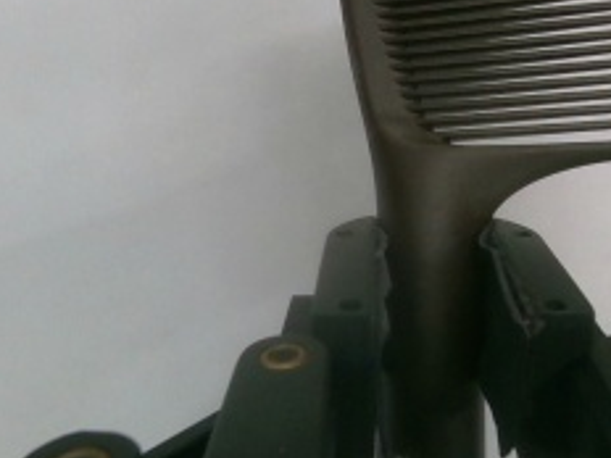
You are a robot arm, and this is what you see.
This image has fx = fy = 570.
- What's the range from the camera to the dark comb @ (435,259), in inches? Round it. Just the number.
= 3
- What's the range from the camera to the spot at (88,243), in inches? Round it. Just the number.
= 6
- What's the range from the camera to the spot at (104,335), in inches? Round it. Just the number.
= 6
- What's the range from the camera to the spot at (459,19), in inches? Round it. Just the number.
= 3
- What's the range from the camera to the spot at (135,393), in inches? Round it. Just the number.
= 6
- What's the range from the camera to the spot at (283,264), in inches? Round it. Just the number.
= 6
